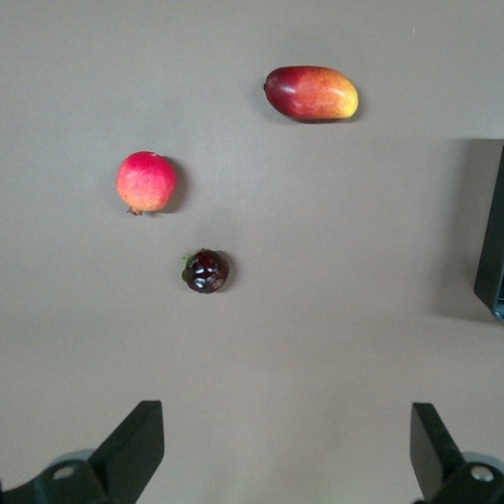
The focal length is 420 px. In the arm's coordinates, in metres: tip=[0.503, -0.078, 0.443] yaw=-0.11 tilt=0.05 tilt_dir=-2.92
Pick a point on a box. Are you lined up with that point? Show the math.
Box: pixel (499, 239)
Going straight down, the gripper lands at: (321, 275)
Error right in the image ≈ 0.227 m
Error up in the image ≈ 0.052 m
Image right, in the arm's axes = (cos(yaw), sin(yaw)) = (cos(-0.11), sin(-0.11)) = (0.994, -0.110)
Image up, in the arm's axes = (-sin(yaw), cos(yaw)) = (0.110, 0.994)
Move = error right × image right + error up × image up = 0.227 × (0.994, -0.110) + 0.052 × (0.110, 0.994) = (0.231, 0.027) m
Target = tip + move = (0.503, -0.078) + (0.231, 0.027) = (0.734, -0.051) m
Length of the move = √(0.231² + 0.027²) = 0.233 m
Lined up (within 0.02 m)? 0.233 ≥ 0.02, so no
